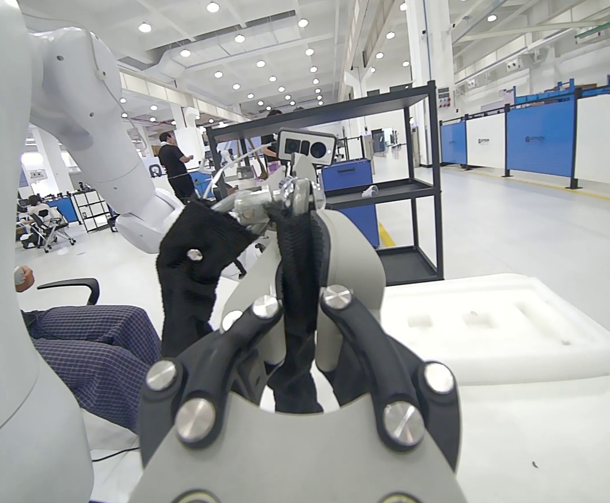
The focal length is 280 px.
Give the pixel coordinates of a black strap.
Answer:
(193, 263)

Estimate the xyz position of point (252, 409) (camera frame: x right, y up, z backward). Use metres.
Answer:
(-0.013, -0.038, -0.067)

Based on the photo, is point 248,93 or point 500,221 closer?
point 500,221

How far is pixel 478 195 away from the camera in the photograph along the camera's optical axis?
3.120 meters

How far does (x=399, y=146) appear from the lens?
16.093 ft

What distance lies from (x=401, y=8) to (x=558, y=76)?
2810 millimetres

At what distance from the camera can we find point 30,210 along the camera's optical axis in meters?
4.300

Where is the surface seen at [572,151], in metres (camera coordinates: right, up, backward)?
(2.783, 1.031, -2.597)

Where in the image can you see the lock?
(291, 196)

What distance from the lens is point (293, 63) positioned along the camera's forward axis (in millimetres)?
5940

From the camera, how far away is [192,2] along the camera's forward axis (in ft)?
13.472

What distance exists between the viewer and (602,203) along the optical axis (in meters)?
2.275

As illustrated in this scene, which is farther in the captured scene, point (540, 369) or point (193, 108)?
point (193, 108)

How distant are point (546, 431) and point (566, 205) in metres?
3.038

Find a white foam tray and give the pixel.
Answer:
(503,324)

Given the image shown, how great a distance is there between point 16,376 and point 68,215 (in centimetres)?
615.0

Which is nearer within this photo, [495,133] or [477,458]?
[477,458]

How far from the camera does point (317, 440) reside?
6.1 cm

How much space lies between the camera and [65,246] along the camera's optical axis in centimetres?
429.8

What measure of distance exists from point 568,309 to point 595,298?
4.224 feet
